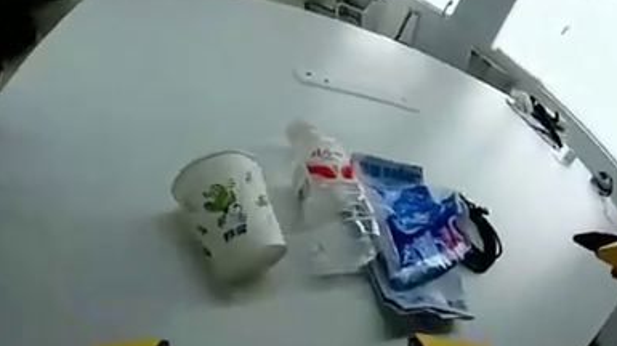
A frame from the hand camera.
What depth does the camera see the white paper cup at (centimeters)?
The white paper cup appears at a camera distance of 23.1 cm.
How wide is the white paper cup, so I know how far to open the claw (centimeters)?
The white paper cup has a width of 6.0 cm.
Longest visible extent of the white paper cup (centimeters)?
The longest visible dimension of the white paper cup is 9.1 cm.
